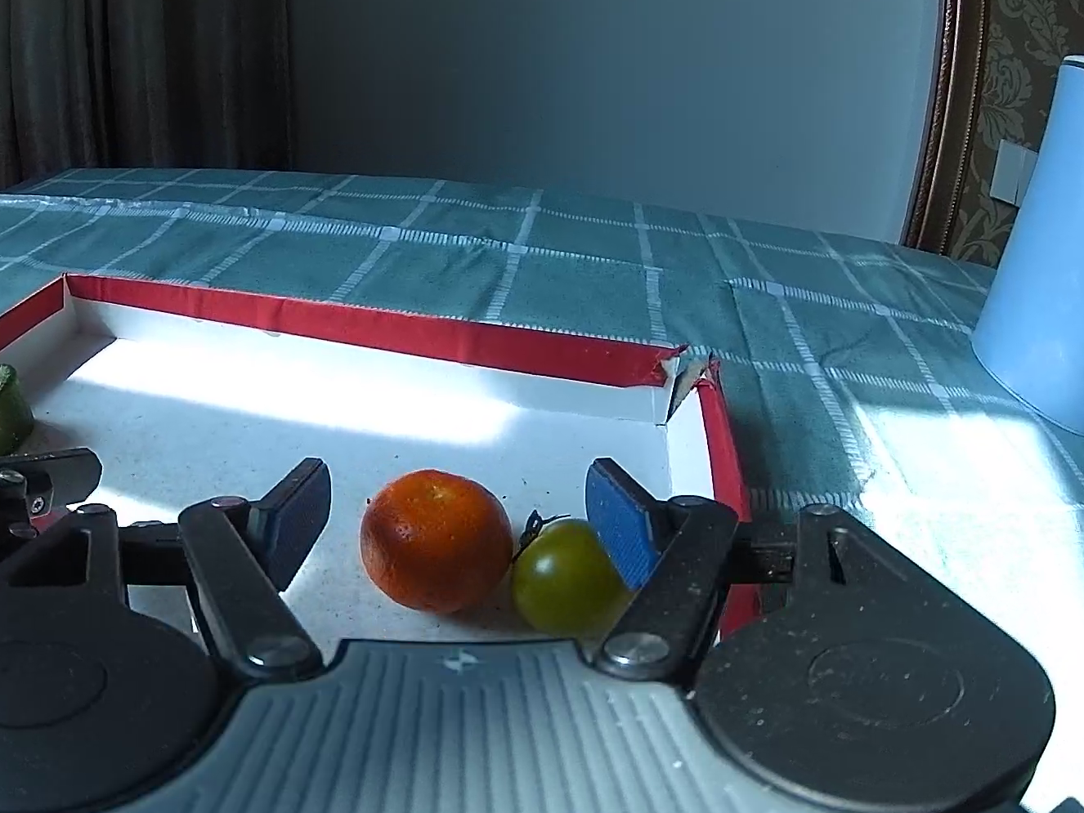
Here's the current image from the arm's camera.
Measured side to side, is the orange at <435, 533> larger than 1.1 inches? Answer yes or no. yes
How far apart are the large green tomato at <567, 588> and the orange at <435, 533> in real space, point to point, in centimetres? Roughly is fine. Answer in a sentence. The real-world distance between the large green tomato at <567, 588> and the orange at <435, 533> is approximately 4 centimetres.
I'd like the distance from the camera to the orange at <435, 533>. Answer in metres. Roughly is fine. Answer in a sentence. The depth of the orange at <435, 533> is 0.16 metres.
